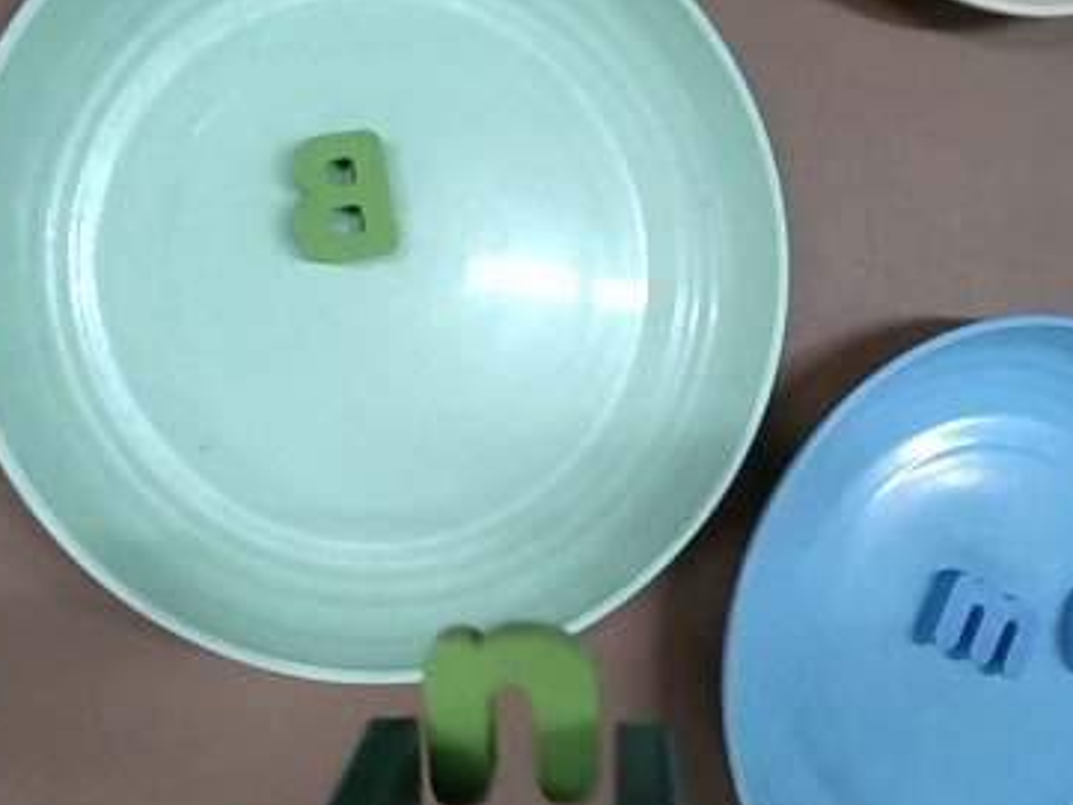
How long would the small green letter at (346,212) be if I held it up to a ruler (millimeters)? Around 31 mm
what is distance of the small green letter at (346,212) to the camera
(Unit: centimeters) Around 28.0 cm
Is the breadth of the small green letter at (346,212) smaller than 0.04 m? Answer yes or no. Yes
